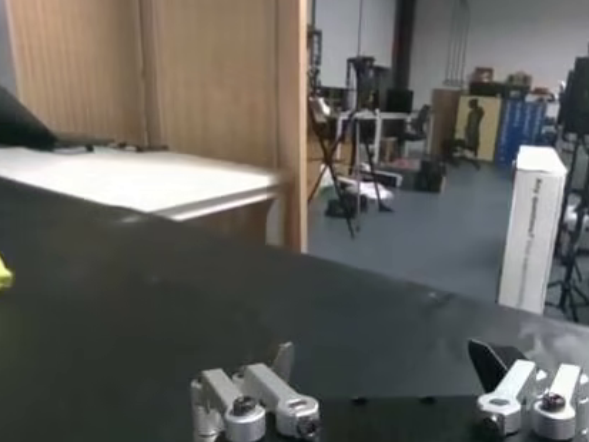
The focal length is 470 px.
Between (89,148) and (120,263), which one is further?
(89,148)

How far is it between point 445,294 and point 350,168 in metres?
4.552

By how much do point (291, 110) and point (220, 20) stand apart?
58.0 cm

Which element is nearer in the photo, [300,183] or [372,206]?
[300,183]

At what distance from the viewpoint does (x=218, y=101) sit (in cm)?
173.7

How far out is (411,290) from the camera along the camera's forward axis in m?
0.588

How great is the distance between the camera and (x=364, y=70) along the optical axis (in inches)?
154.70

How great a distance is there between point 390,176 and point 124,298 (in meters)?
5.006

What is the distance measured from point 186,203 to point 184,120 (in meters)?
0.824

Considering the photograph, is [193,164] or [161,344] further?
[193,164]

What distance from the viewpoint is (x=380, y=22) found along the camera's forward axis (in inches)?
251.52

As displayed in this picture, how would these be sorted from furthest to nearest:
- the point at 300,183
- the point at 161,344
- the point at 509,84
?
1. the point at 509,84
2. the point at 300,183
3. the point at 161,344

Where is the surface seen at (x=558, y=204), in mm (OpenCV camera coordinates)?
(629, -41, 1047)

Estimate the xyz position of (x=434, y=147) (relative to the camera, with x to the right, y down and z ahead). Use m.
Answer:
(2.031, -1.067, 6.659)

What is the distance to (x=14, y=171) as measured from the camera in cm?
125.8

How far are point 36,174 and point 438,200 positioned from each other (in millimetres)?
4098

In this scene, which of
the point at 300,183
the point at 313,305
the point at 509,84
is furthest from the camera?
the point at 509,84

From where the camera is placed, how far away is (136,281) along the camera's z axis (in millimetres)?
609

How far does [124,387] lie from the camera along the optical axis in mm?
403

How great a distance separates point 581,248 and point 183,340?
139.59 inches

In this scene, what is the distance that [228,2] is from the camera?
1656 mm

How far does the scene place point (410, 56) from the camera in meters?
7.138

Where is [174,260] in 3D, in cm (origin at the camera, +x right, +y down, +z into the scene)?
(-16.4, 5.5, 68.1)
